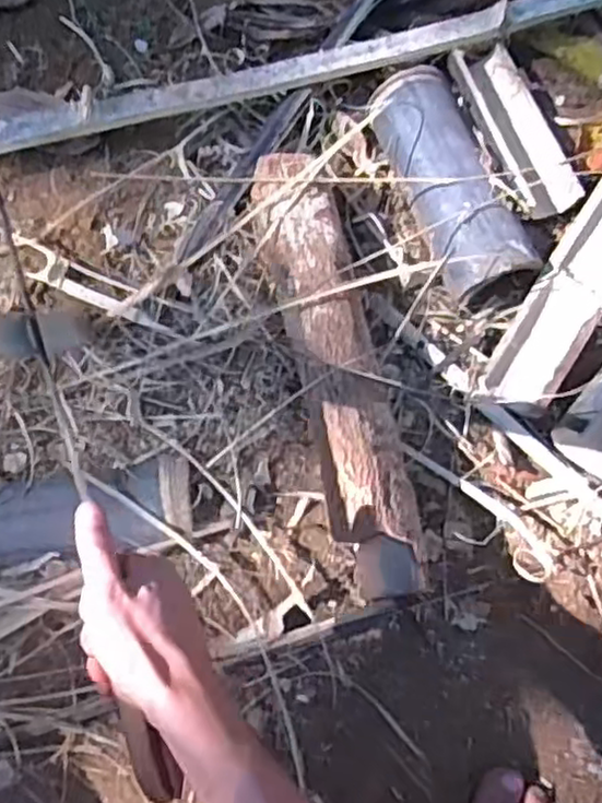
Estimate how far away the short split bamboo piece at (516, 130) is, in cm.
78.5
